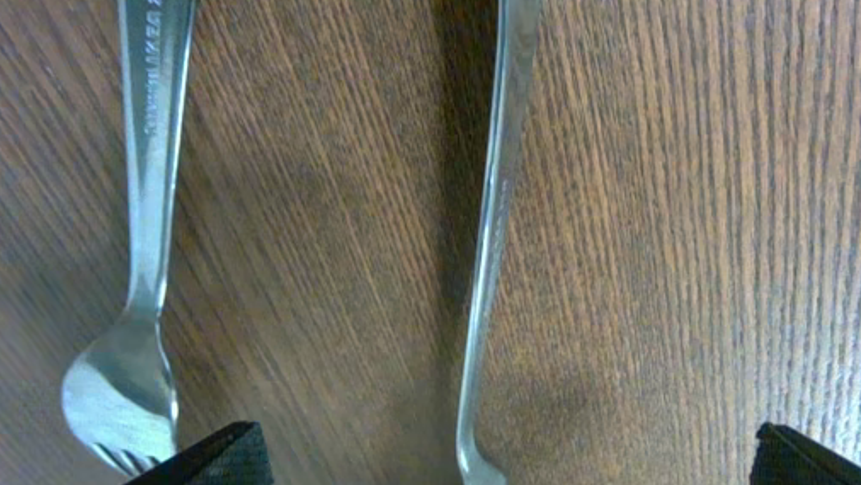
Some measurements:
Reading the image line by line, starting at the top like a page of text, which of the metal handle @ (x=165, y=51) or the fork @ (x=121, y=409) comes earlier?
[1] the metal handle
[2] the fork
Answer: 1
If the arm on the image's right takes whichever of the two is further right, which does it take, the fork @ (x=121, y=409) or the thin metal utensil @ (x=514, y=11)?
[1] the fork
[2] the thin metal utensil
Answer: 2
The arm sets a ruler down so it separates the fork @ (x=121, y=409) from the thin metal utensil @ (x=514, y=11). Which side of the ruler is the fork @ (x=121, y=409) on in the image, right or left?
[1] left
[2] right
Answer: 1
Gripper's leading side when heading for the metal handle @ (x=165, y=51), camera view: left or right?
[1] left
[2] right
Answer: 1
